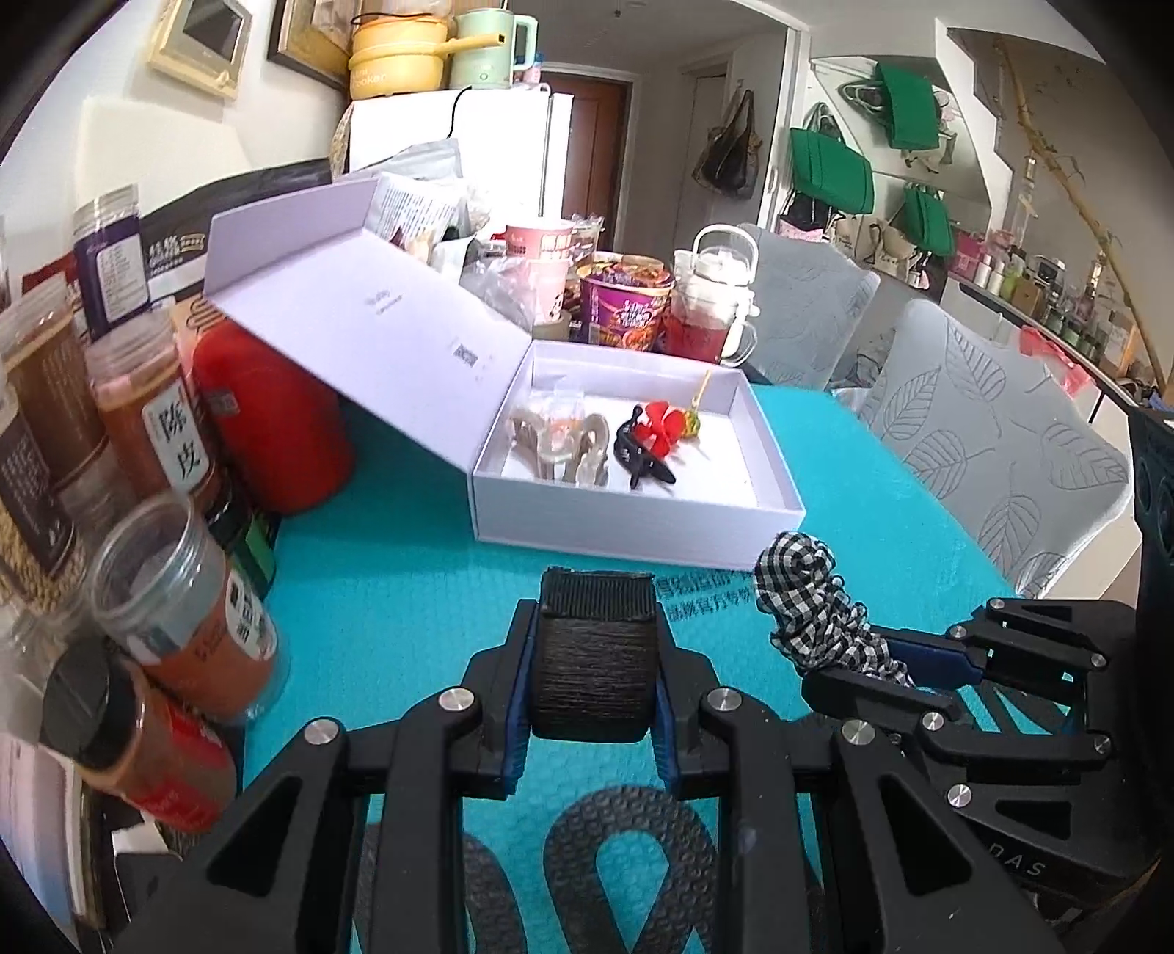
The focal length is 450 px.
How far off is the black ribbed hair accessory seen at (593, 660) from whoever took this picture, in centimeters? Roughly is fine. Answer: about 9 centimeters
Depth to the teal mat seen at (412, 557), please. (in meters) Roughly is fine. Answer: about 0.29 meters
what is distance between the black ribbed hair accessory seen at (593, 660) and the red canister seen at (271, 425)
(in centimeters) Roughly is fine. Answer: about 29 centimeters
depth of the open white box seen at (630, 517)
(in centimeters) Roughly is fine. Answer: about 28 centimeters
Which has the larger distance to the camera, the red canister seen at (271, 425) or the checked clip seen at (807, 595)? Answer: the red canister
